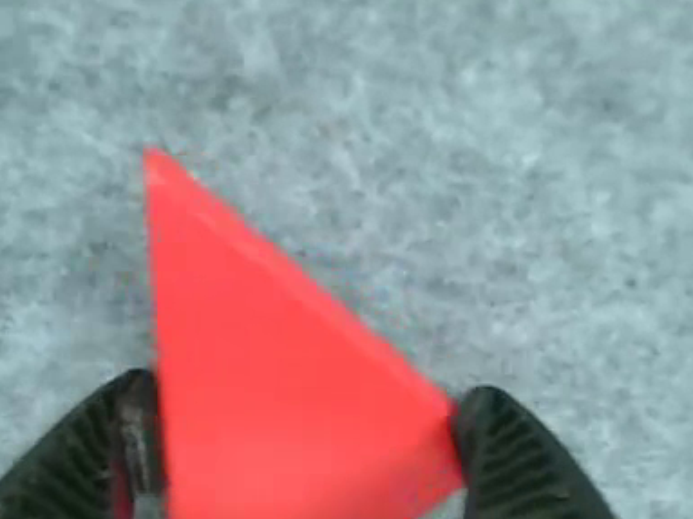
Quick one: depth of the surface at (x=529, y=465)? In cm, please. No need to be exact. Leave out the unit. 10
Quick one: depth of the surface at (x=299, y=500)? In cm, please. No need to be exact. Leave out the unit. 11
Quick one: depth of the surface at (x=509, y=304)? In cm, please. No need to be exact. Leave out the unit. 12
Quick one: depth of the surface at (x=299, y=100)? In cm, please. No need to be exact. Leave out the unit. 11
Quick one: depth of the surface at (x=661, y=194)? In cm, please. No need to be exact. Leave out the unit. 12
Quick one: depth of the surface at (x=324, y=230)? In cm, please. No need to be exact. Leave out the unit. 11
